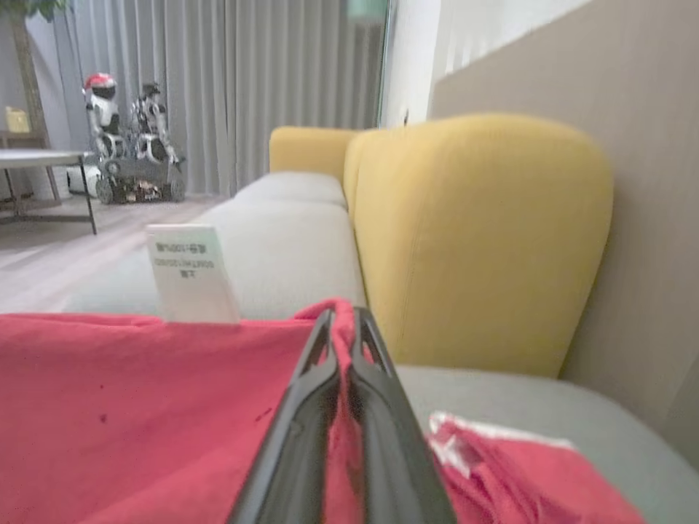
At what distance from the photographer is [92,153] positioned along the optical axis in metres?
3.202

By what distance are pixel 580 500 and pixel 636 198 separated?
1.464 feet

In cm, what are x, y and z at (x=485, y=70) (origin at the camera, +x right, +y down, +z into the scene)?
(40.2, -56.6, 111.2)

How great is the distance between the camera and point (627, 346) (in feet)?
1.626

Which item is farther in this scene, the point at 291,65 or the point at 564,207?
the point at 291,65

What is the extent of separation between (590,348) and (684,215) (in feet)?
0.750

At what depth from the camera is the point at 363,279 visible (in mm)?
890

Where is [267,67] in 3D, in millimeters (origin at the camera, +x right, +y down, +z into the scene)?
(-758, -1786, 3408)

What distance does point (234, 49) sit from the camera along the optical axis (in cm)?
335.3

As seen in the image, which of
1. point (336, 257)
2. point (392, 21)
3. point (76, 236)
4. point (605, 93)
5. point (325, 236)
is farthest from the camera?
point (392, 21)

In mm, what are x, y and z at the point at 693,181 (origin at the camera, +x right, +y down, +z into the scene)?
(412, -97, 432)

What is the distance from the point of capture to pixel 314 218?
124.9 cm

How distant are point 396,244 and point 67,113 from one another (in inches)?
166.84

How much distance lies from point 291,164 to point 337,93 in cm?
107.8

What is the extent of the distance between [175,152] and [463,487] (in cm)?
356.5

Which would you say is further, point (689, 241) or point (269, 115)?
point (269, 115)

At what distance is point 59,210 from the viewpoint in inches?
104.79

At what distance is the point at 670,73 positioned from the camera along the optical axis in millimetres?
476

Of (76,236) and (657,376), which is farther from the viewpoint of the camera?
(76,236)

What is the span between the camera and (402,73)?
2.436 metres

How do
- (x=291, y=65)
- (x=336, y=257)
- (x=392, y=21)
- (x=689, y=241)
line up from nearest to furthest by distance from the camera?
(x=689, y=241), (x=336, y=257), (x=392, y=21), (x=291, y=65)

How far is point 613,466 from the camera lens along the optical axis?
1.052 ft

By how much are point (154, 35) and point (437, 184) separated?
3882mm
